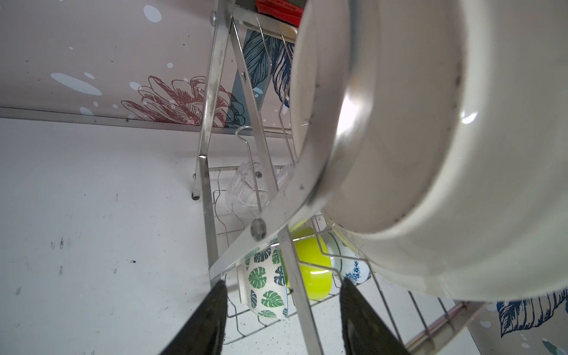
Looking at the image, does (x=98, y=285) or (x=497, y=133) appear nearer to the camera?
(x=497, y=133)

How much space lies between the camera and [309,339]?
0.087m

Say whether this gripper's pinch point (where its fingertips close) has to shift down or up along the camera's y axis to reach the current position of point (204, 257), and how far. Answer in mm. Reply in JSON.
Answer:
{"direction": "down", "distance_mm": 95}

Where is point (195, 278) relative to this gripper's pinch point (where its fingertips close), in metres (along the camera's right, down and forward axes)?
(-0.152, 0.121, 0.254)

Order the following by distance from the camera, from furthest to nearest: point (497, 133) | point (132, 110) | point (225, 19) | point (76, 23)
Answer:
point (132, 110) → point (76, 23) → point (225, 19) → point (497, 133)

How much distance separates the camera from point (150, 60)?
1.226ft

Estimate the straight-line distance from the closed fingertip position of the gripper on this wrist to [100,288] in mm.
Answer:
351

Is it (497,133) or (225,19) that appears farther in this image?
(225,19)

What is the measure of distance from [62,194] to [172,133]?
0.679 ft

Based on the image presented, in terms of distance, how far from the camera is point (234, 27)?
16.5 centimetres

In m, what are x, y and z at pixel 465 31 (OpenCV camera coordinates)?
(0.049, -0.035, 0.053)

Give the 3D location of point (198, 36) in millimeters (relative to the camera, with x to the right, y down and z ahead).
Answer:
(-154, -233, 364)

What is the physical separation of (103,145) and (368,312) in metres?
0.500

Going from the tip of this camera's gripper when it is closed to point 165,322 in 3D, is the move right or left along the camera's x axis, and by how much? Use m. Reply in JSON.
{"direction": "left", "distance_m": 0.180}

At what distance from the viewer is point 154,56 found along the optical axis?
0.370 metres

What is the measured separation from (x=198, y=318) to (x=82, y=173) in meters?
0.429

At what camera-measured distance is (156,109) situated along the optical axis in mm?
454

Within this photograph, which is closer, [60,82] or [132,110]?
[60,82]

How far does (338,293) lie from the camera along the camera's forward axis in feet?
1.424

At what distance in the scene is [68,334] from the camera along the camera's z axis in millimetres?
261

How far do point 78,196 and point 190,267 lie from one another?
21.6 centimetres

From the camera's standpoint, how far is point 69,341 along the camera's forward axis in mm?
259

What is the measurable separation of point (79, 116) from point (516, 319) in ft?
3.770

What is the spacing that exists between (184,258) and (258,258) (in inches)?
6.56

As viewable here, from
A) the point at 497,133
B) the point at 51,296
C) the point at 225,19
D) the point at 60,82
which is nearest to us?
the point at 497,133

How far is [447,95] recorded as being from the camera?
0.060 meters

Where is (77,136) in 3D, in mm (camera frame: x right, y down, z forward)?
(-385, -64, 374)
